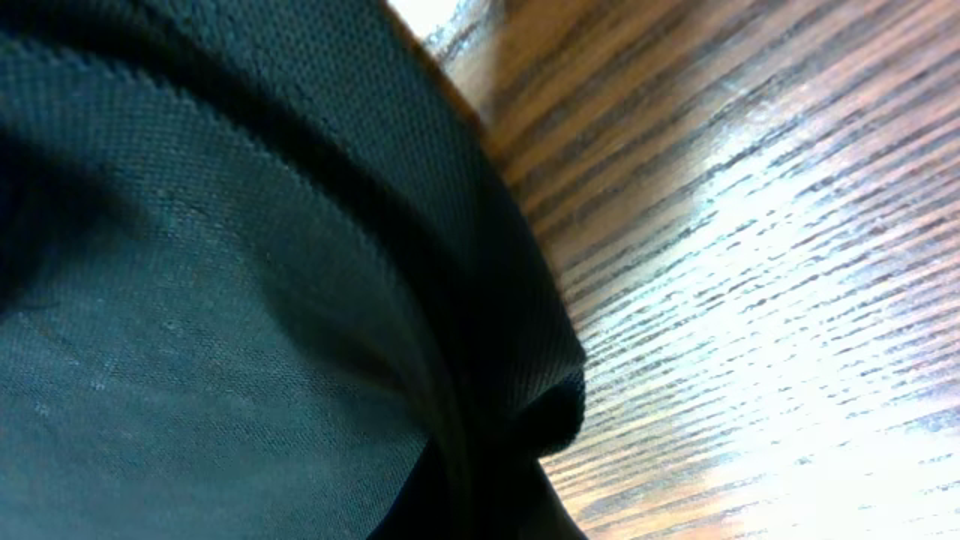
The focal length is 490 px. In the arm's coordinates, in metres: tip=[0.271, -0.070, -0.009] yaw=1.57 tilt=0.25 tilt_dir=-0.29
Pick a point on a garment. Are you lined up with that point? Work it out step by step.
Garment: pixel (291, 353)
Going straight down, the gripper lands at: (474, 443)
Offset right in the picture ~ -0.031 m
Offset up in the picture ~ 0.025 m
Picture right, in the arm's axes = (cos(yaw), sin(yaw)) = (cos(1.57), sin(1.57)) = (0.001, 1.000)
Picture up, in the arm's axes = (-sin(yaw), cos(yaw)) = (-1.000, 0.001)
Move = offset right * picture right + offset up * picture up = -0.031 * (0.001, 1.000) + 0.025 * (-1.000, 0.001) = (-0.025, -0.031) m
Goal = tip + move = (0.271, -0.070) + (-0.025, -0.031) = (0.246, -0.101) m
Length of the move = sqrt((-0.025)**2 + (-0.031)**2) = 0.040 m
Lined up (within 0.02 m)? 0.040 >= 0.02, so no
